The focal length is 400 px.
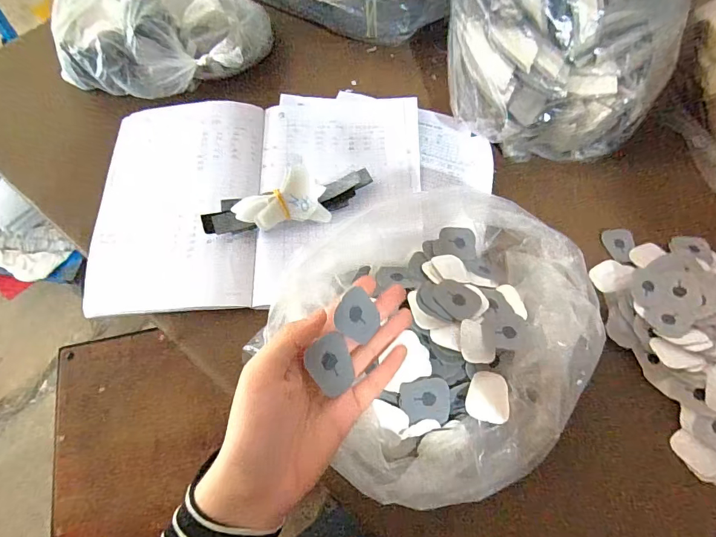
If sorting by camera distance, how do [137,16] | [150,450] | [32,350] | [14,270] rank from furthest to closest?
1. [32,350]
2. [14,270]
3. [150,450]
4. [137,16]

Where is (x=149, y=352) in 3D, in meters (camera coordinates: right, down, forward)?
(-0.305, 0.123, 0.588)

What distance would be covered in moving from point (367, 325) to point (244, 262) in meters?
0.172

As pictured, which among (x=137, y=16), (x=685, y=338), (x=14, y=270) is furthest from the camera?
(x=14, y=270)

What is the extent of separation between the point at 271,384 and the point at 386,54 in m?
0.474

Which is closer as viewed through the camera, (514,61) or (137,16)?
(514,61)

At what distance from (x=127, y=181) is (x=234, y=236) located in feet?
0.474

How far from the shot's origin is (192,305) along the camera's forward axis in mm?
383

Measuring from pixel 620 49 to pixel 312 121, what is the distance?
1.024 feet

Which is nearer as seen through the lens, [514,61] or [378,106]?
[514,61]

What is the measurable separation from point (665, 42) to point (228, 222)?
17.47 inches

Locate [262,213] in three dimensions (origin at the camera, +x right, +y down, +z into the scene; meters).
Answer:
(-0.093, -0.054, 0.394)

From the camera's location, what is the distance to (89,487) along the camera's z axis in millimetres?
525

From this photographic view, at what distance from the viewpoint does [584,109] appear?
38.8 cm

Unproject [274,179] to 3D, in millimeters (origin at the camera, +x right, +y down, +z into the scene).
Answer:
(-93, -98, 446)

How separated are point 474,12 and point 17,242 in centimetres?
109.8

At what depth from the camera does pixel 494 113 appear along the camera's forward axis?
1.304 ft

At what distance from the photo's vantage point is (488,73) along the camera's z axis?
0.410 metres

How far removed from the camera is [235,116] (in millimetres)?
465

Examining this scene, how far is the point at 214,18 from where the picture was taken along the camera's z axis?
0.475 m

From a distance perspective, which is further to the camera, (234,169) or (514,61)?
(234,169)

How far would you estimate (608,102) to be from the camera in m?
0.375

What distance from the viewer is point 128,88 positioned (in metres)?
0.470
